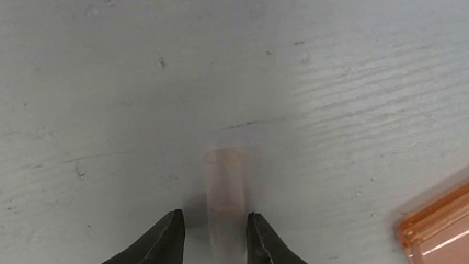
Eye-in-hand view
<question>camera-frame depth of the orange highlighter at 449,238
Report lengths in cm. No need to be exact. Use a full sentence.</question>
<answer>The distance between the camera and the orange highlighter at 449,238 comes out to 14 centimeters.</answer>
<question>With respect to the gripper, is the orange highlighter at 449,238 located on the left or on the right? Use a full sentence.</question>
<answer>Measured against the claw, the orange highlighter at 449,238 lies right.</answer>
